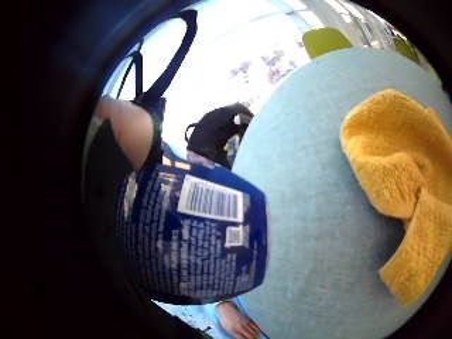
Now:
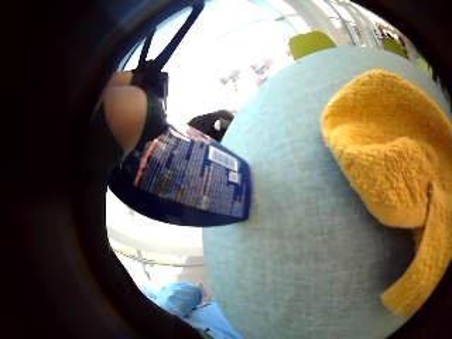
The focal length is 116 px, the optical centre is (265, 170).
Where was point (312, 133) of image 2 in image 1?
[332, 138]
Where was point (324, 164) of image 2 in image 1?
[340, 165]
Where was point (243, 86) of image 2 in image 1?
[255, 79]
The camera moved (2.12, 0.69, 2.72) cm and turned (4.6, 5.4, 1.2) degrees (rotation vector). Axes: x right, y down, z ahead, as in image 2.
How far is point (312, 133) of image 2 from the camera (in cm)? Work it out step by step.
Match in image 1: (332, 138)
Lens distortion: too large to triangulate
Estimated depth ≈ 10.9 cm
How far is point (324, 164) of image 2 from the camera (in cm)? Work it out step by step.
Match in image 1: (340, 165)
Lens distortion: too large to triangulate
Estimated depth ≈ 9.1 cm
